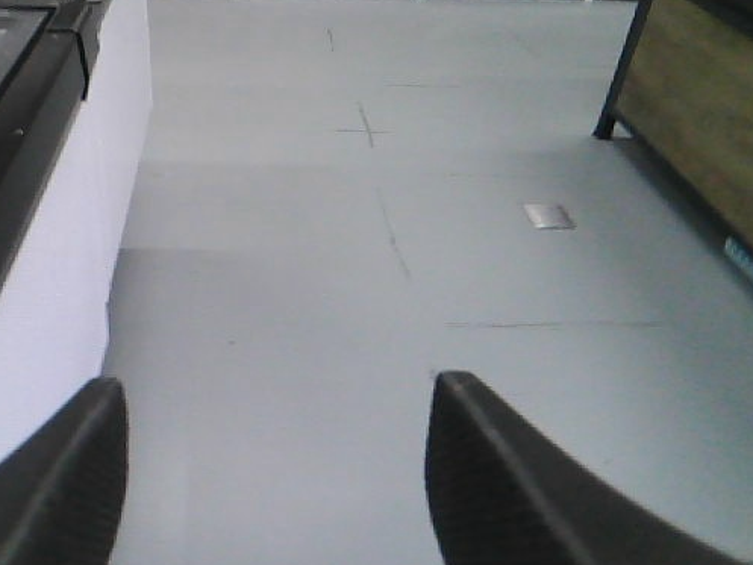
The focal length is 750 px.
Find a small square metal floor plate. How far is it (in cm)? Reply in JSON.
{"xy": [549, 215], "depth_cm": 213.8}
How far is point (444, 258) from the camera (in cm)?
193.7
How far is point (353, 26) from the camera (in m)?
3.425
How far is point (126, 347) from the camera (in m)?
1.549
